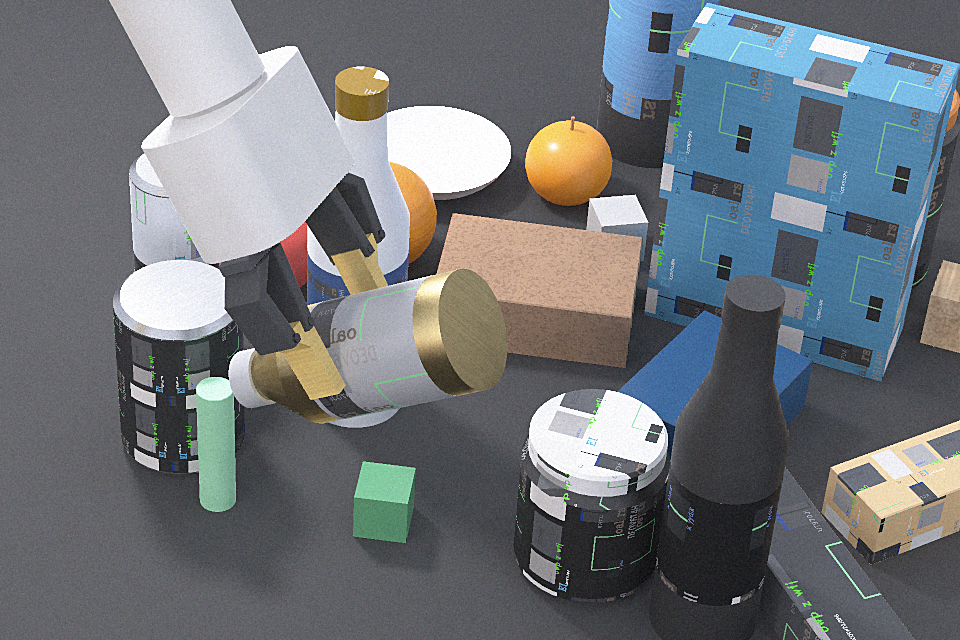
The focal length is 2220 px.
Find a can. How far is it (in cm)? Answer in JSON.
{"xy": [171, 359], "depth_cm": 125.8}
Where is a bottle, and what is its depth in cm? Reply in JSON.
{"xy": [724, 478], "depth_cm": 114.3}
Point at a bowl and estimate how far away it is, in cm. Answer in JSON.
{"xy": [447, 148], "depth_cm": 159.5}
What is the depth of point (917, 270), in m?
1.482
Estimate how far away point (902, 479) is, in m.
1.291
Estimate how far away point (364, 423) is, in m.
1.358
